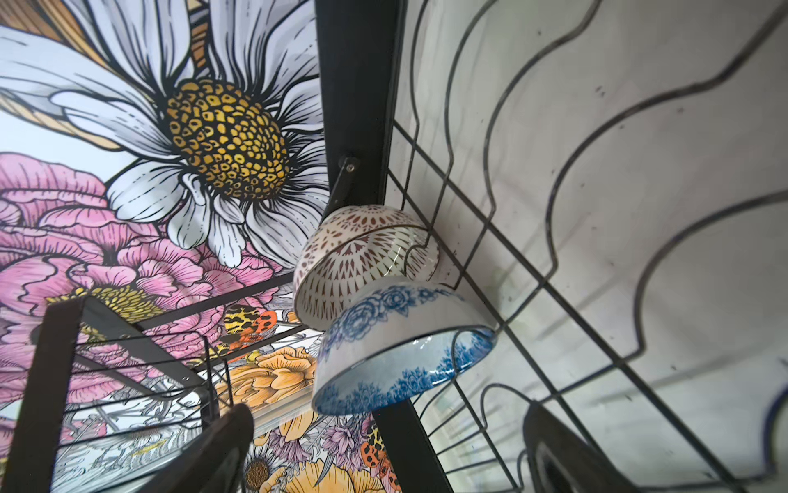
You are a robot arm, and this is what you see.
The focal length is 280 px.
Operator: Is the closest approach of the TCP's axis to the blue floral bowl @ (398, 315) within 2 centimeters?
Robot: yes
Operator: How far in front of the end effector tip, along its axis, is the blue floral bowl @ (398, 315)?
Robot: 0.045 meters
